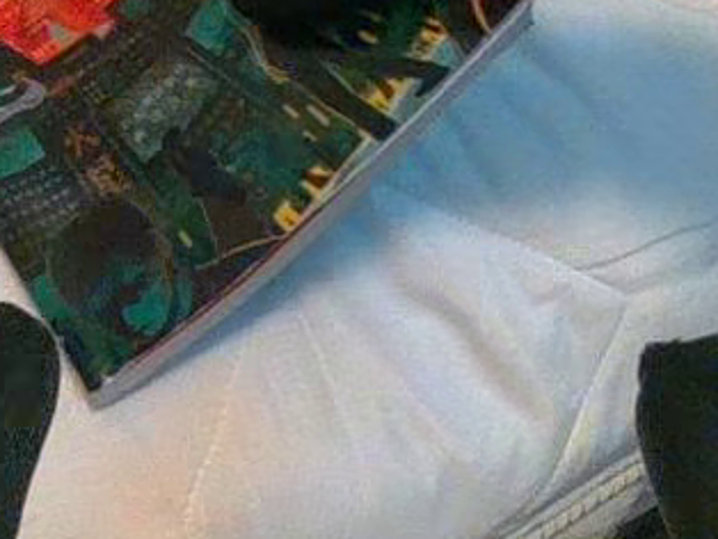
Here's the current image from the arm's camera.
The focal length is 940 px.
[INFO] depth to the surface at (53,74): 259 mm
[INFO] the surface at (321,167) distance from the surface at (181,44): 56 mm
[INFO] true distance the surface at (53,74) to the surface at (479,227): 133 mm
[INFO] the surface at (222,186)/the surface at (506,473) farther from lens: the surface at (506,473)
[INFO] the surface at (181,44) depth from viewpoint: 250 mm
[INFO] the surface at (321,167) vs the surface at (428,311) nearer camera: the surface at (321,167)
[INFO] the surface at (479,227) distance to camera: 290 mm
